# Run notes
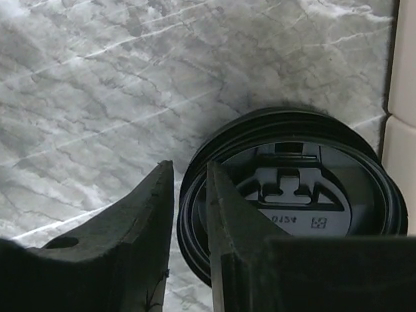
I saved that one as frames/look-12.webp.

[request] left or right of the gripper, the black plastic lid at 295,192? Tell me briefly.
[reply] Right!
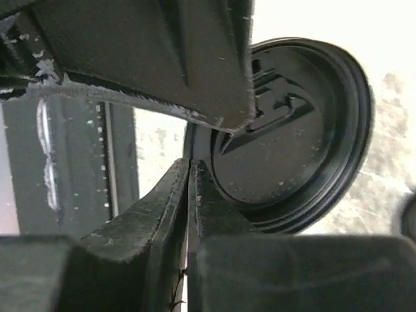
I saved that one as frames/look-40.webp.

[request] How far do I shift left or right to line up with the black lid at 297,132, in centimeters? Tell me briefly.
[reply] Should be 5 centimetres to the right.
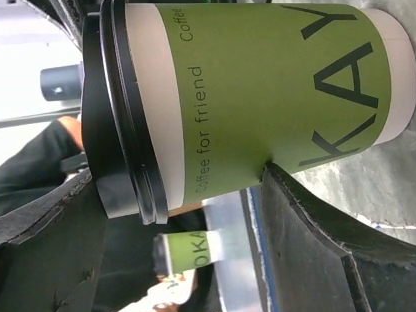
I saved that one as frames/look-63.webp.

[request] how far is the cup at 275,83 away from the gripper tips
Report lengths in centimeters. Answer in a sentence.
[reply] That's about 5 centimetres.
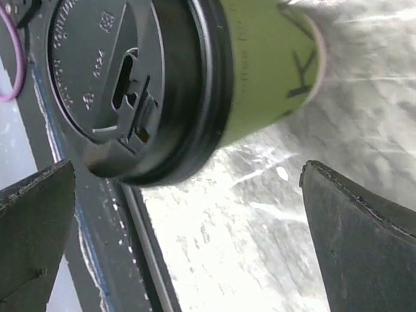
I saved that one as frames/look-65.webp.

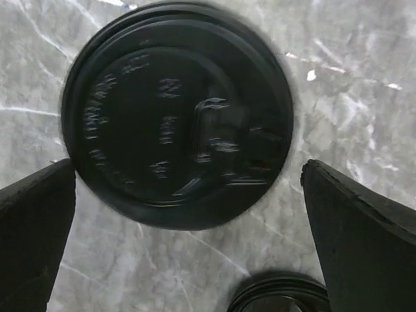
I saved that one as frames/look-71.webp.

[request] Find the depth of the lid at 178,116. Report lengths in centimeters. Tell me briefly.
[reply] 14 centimetres, roughly.
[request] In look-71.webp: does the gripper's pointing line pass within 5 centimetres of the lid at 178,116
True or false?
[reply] True
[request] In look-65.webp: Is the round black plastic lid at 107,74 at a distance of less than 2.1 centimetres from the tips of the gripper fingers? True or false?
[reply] False
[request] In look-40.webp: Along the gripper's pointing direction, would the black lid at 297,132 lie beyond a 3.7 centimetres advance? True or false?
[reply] False
